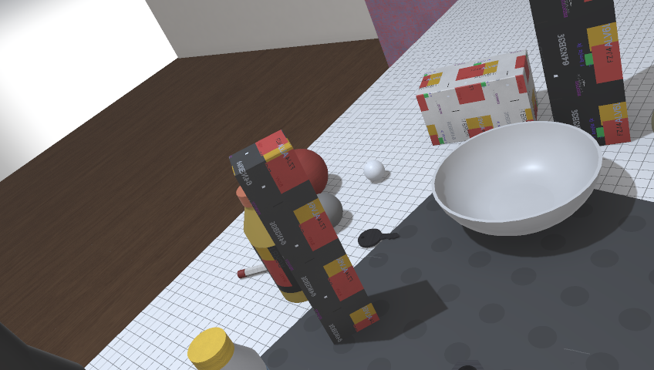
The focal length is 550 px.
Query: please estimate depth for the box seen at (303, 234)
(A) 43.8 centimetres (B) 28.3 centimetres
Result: (A)
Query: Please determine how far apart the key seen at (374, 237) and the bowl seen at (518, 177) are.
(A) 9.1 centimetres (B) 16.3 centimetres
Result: (B)
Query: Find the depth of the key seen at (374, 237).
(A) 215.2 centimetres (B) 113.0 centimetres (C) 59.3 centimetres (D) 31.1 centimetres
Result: (C)
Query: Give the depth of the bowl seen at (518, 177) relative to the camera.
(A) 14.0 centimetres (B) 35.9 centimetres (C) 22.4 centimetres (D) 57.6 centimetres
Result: (D)
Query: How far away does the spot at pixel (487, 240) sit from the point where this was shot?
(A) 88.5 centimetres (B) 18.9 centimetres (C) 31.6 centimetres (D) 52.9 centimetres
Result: (D)
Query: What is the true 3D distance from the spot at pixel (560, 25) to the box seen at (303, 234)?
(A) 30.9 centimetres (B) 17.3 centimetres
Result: (A)
